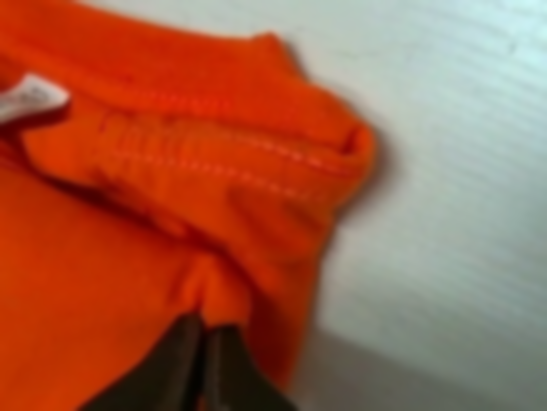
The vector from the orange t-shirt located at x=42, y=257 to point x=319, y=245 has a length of 76 mm.
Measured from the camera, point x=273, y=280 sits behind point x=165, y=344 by 31 mm.
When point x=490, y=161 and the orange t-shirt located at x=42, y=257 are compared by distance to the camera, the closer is point x=490, y=161.
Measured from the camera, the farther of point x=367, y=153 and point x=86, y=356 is point x=86, y=356.
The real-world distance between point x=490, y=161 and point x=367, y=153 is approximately 26 mm.
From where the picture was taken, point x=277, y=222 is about 140 mm away.
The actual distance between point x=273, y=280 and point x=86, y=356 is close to 56 mm.
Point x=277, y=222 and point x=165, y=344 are 38 mm apart.
